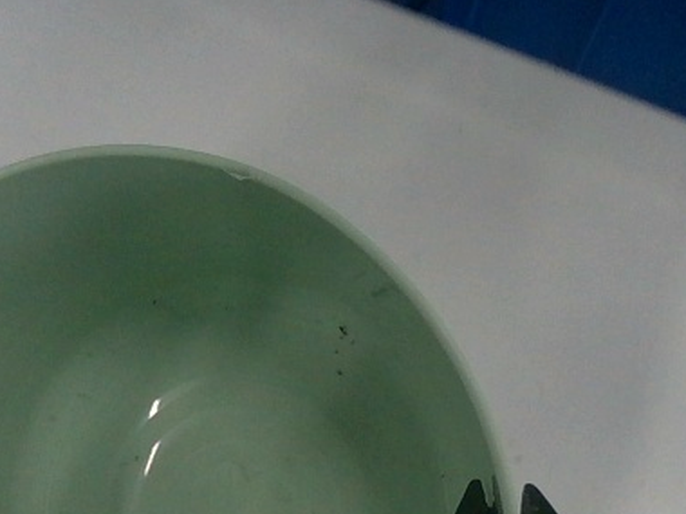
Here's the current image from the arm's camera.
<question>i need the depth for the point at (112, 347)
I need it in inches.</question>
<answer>5.9</answer>
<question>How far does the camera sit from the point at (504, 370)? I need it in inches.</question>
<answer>9.4</answer>
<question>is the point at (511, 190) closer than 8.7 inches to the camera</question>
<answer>No</answer>
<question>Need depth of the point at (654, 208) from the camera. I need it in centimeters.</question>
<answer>28.0</answer>
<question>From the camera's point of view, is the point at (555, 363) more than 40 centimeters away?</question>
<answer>No</answer>
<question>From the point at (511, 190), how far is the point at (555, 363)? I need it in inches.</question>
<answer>2.9</answer>
